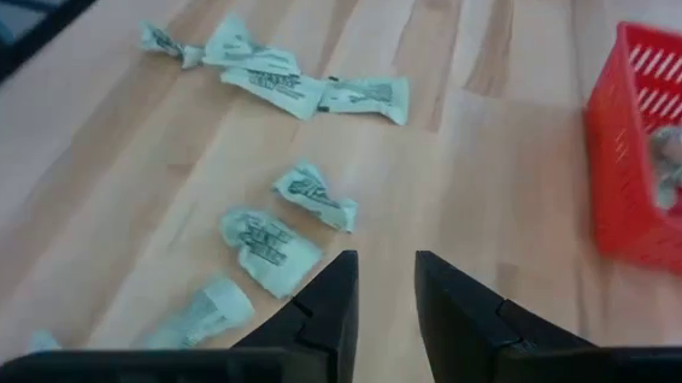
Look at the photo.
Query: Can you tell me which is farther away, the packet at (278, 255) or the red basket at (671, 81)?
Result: the red basket
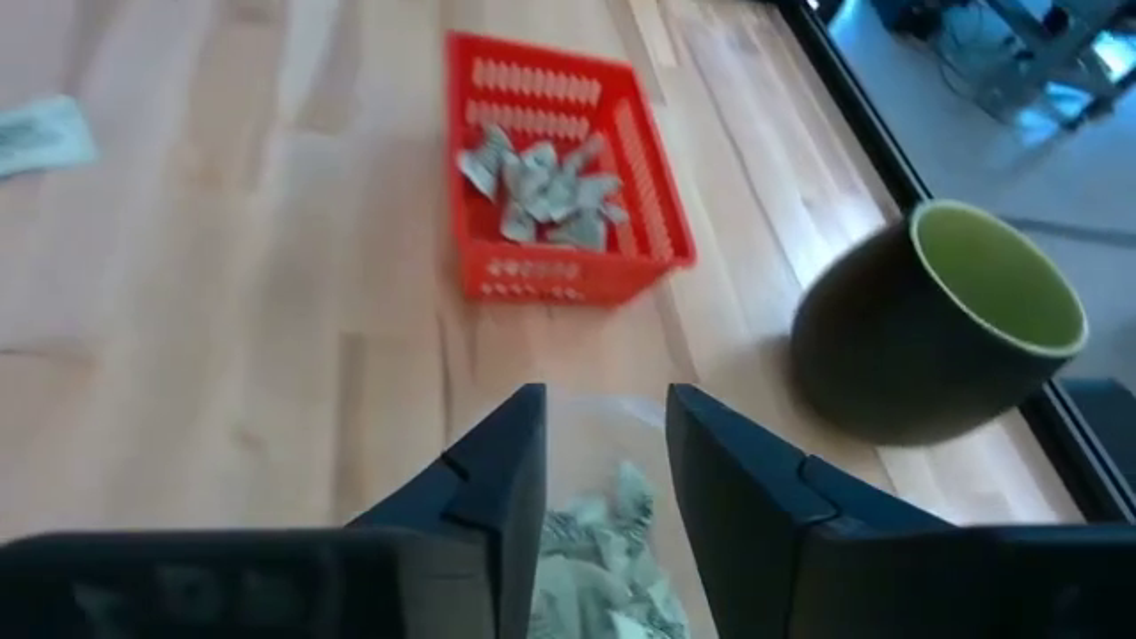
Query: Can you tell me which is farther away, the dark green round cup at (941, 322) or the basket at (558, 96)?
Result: the basket
